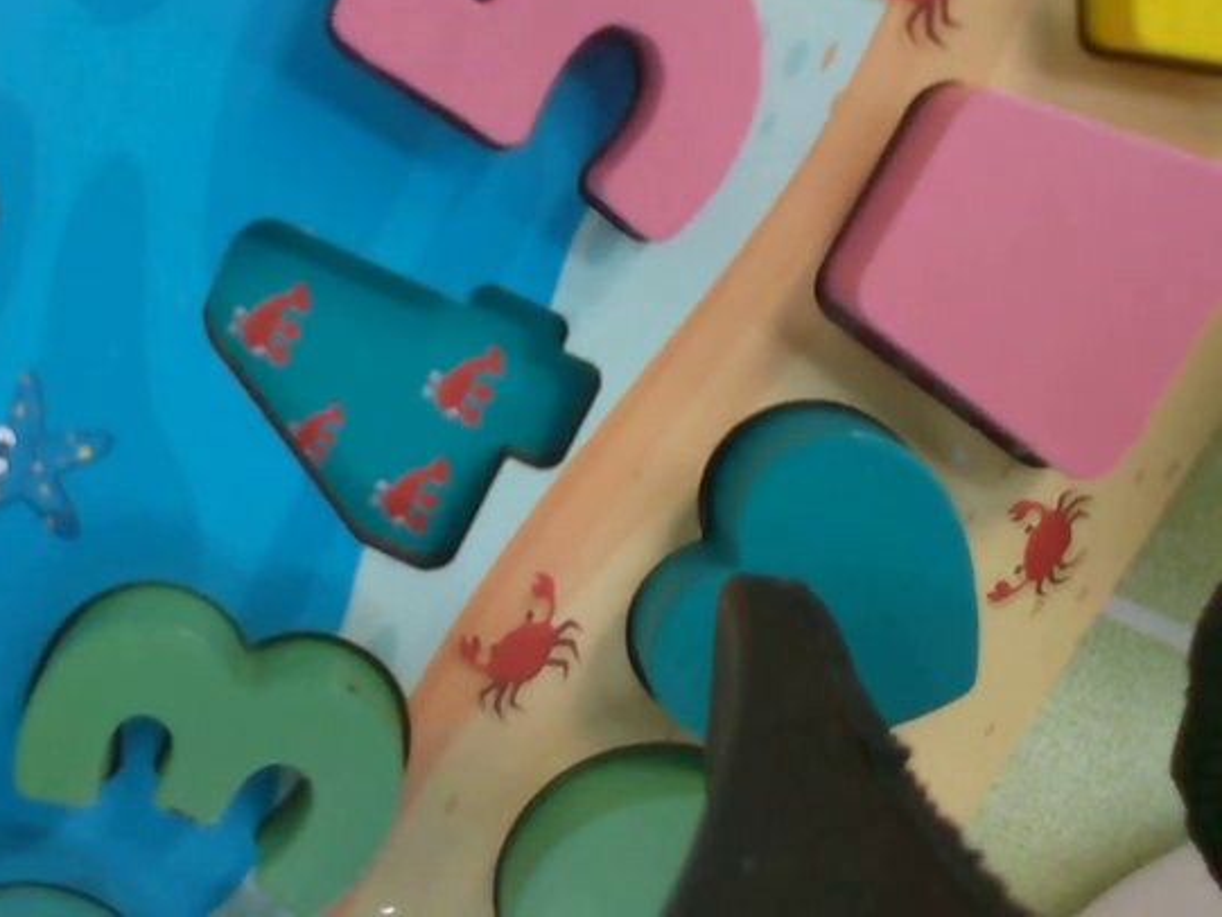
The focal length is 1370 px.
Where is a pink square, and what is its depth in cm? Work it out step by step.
Location: (1031, 276)
Edges: (953, 405), (1110, 128)
Size in pixels = √((1110 − 953)² + (405 − 128)²) = 318 px
Physical size ≈ 2.9 cm
Depth = focal length × physical size / size in pixels = 1370 × 2.9 / 318 = 12.5 cm
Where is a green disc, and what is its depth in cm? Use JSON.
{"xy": [599, 850], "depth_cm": 14.3}
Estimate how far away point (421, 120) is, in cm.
12.7
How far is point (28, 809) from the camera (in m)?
0.142
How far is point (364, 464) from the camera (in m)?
0.140
